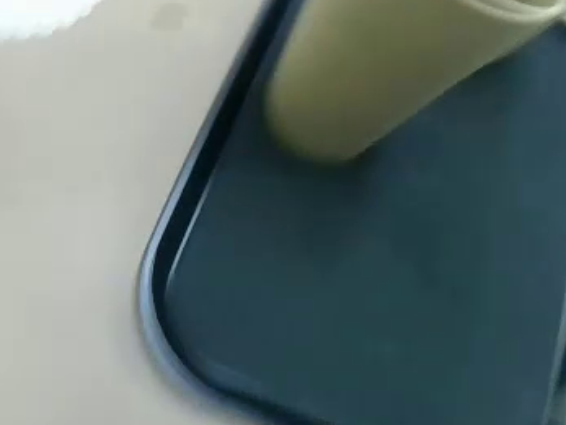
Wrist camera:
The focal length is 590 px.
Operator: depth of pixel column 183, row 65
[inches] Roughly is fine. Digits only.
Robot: 12
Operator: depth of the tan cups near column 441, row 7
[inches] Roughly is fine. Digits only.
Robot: 7
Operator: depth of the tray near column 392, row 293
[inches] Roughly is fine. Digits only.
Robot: 12
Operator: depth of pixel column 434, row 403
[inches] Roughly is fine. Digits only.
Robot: 12
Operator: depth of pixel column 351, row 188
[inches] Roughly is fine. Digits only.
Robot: 12
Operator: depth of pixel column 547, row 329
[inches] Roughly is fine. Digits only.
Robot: 13
